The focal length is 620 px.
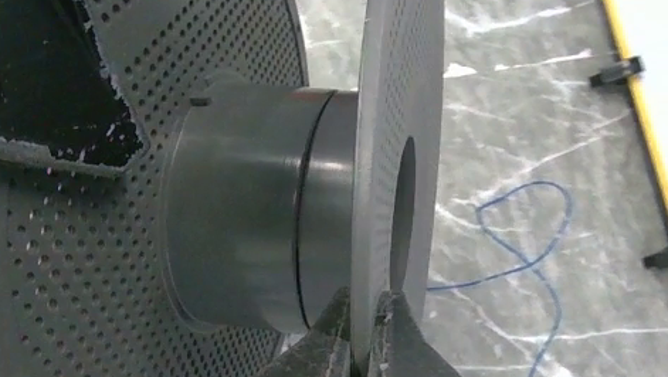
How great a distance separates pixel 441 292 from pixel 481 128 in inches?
4.96

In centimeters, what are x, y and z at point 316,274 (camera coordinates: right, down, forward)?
(-0.4, 2.2, 16.1)

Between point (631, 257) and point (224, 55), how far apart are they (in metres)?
0.386

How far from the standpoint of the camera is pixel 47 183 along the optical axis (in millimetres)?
136

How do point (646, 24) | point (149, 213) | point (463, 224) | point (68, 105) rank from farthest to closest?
point (646, 24)
point (463, 224)
point (149, 213)
point (68, 105)

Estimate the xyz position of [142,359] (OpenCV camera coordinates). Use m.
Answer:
(-0.050, 0.045, 0.163)

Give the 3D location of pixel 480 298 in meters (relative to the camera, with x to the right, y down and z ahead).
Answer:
(0.102, 0.077, 0.418)

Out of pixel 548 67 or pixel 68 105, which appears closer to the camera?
pixel 68 105

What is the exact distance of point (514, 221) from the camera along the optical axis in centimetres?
43.8

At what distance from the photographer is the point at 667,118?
451 millimetres

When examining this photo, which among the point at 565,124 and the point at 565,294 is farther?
the point at 565,124

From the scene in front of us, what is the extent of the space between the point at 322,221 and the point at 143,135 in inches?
1.97

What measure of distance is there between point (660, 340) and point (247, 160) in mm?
415

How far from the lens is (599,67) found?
49.0 cm

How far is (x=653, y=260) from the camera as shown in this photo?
451 mm

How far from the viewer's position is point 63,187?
0.140 m

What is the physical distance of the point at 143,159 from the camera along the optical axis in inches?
6.39

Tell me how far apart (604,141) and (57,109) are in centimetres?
44.2

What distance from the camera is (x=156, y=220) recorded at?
0.166m

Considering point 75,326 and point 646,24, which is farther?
point 646,24

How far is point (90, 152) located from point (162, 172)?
0.034 meters

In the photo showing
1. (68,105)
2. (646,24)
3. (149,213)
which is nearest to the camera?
(68,105)

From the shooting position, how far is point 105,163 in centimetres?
13.9
